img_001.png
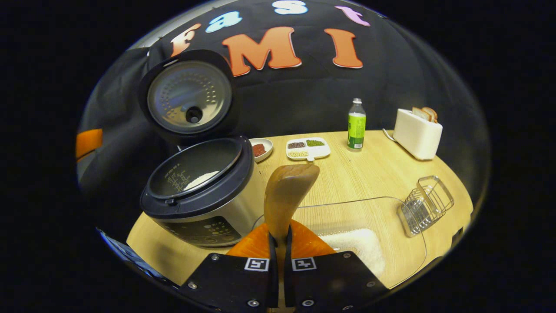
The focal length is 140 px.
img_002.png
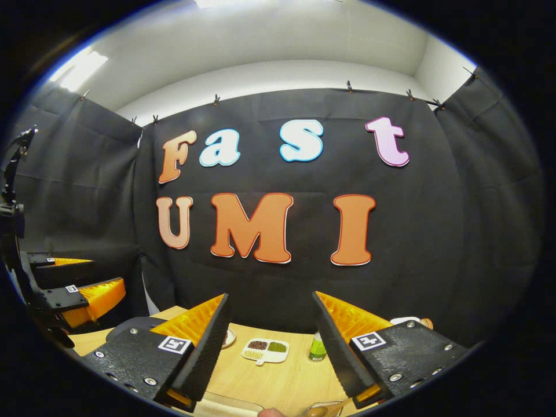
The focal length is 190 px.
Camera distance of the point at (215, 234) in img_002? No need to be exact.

The camera is 80 centimetres from the point at (215, 234) in img_002.

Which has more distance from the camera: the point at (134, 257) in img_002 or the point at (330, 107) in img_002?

The point at (134, 257) in img_002 sits farther back.

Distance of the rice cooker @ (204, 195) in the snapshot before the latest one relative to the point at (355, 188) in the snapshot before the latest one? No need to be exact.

33 centimetres or so.

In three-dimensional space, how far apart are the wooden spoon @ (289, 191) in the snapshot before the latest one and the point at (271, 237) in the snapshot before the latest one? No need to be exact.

Around 6 centimetres.

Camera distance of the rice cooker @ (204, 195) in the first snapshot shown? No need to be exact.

The camera is 14 centimetres from the rice cooker @ (204, 195) in the first snapshot shown.

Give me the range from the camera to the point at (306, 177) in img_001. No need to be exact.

8 centimetres.

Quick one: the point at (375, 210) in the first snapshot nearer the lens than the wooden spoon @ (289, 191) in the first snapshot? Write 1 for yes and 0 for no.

0

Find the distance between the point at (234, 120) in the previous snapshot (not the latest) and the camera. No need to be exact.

Roughly 29 centimetres from the viewpoint.

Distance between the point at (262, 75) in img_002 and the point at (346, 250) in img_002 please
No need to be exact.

About 125 centimetres.

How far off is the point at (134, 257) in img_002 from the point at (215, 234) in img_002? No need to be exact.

76 centimetres

